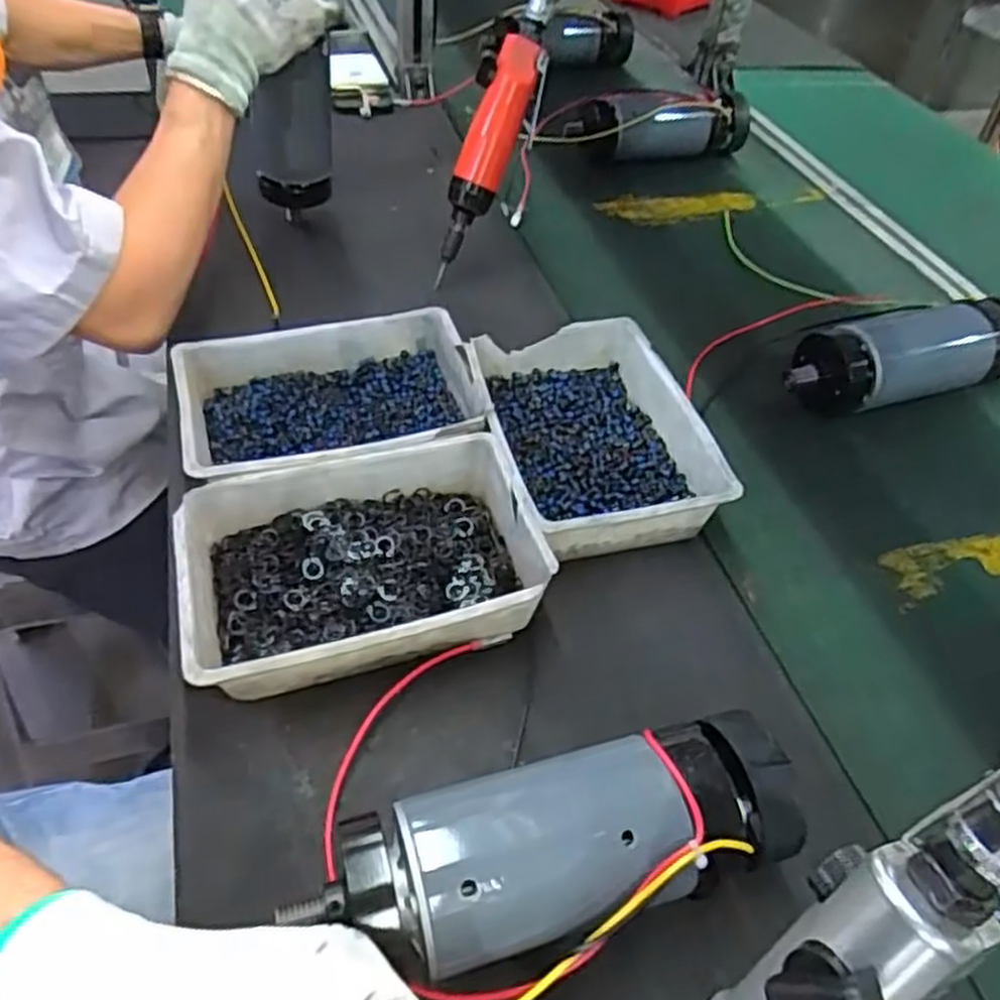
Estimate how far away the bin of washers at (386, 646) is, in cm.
47.9
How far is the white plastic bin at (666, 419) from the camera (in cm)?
57.6
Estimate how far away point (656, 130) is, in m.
0.944
